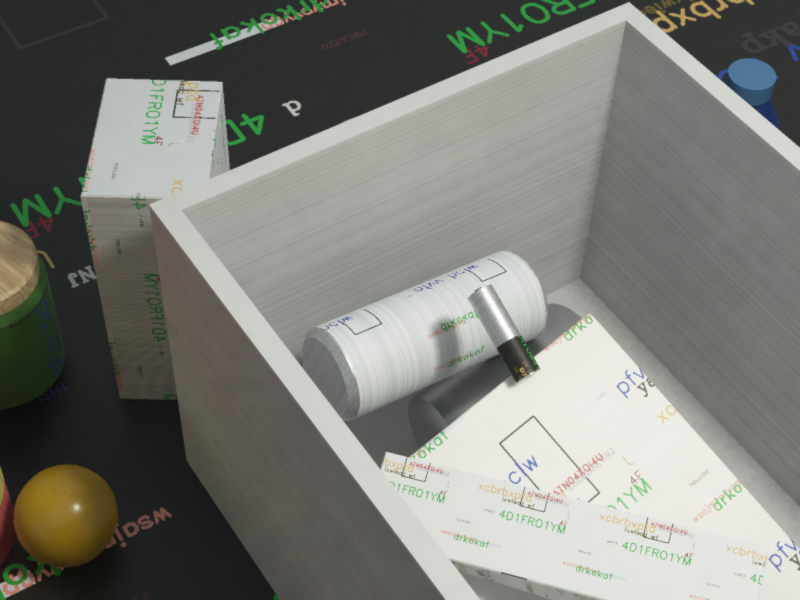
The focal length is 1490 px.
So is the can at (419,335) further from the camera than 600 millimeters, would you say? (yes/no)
yes
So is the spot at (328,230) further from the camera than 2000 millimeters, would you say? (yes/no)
no
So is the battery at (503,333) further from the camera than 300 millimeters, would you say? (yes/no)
yes
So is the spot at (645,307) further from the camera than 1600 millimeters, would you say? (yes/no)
no
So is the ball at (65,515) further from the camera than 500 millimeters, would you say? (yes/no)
yes
